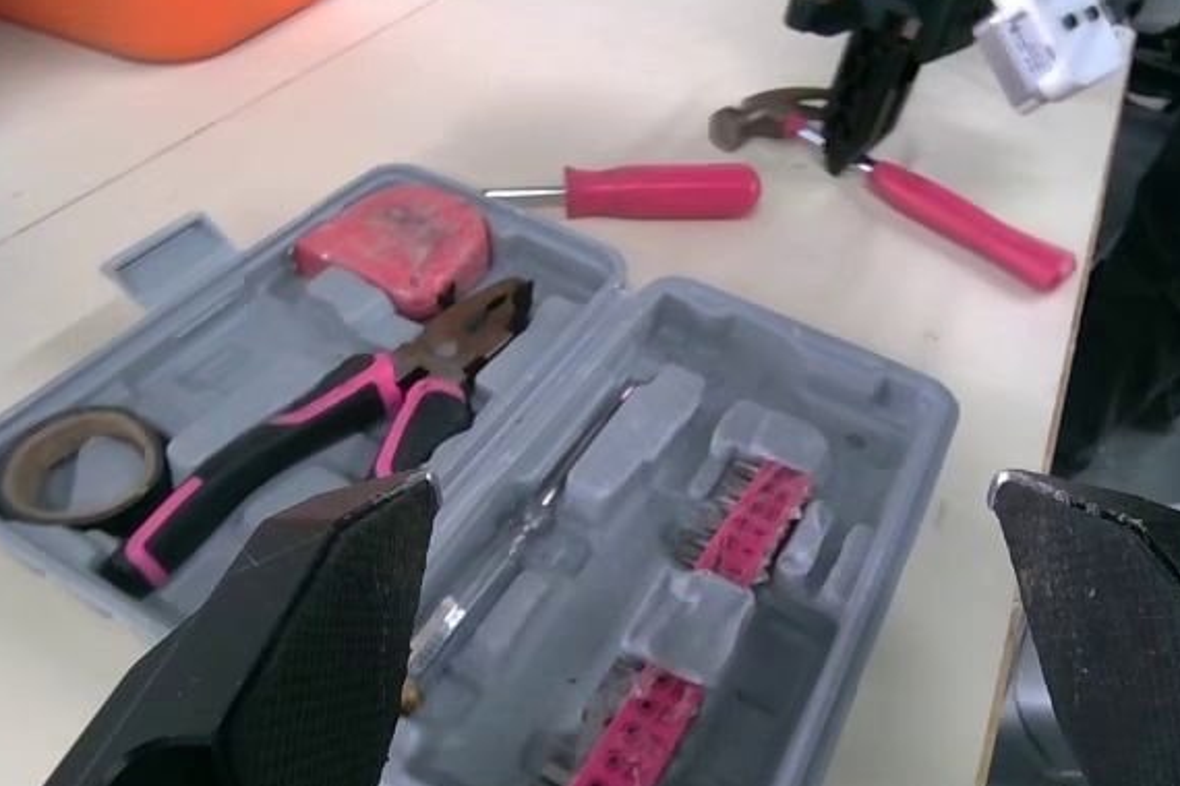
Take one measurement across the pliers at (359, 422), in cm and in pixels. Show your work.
Actual size ≈ 11.9 cm
Edges: (124, 542), (493, 355)
Apparent size = √((493 − 124)² + (542 − 355)²) = 414 px
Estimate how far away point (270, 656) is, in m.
0.06
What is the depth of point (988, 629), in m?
0.24
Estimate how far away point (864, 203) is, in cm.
38.3
